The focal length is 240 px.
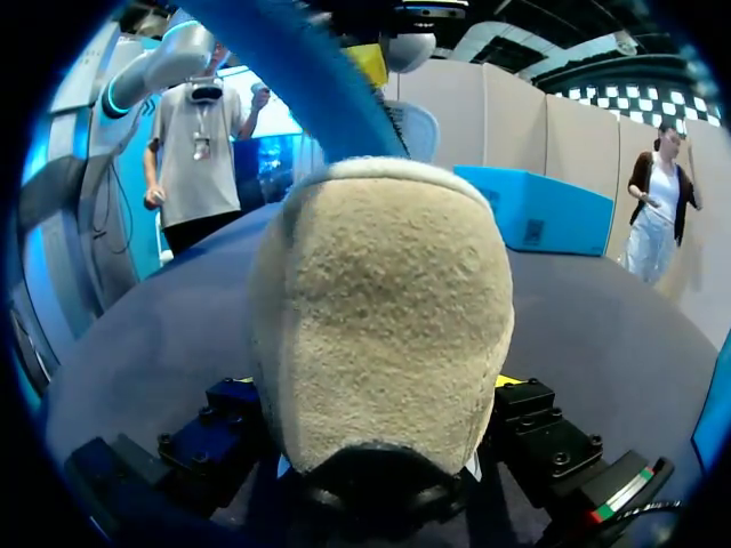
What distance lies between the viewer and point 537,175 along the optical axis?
31.5 centimetres

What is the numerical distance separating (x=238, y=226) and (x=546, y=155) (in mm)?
2478

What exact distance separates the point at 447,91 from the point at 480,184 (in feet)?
5.148

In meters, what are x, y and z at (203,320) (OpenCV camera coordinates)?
(-0.174, 0.038, 0.186)

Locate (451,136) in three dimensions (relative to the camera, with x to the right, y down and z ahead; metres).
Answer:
(0.539, -1.114, 1.558)

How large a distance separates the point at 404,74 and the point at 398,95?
21.0cm

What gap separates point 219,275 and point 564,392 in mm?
391

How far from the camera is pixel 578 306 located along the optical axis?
0.214 meters

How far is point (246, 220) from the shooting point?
576 millimetres

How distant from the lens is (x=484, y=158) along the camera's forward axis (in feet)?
5.140

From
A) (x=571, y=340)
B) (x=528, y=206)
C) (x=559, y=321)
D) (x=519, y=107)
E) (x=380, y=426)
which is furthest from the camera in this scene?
(x=519, y=107)

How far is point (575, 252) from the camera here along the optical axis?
0.384 meters

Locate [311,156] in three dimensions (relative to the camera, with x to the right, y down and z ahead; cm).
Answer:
(-59.5, -104.8, 178.1)

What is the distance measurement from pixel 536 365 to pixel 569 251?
380 millimetres

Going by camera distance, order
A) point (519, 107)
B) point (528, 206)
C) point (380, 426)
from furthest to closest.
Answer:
point (519, 107) → point (528, 206) → point (380, 426)

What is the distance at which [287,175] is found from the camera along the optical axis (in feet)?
6.405

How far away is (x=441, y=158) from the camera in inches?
65.22

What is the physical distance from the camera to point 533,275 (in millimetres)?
287

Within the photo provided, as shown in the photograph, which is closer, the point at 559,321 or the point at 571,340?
the point at 571,340

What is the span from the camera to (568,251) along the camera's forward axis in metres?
0.382

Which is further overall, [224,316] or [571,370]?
[224,316]

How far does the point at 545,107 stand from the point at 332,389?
2653 mm

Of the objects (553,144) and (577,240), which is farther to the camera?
(553,144)
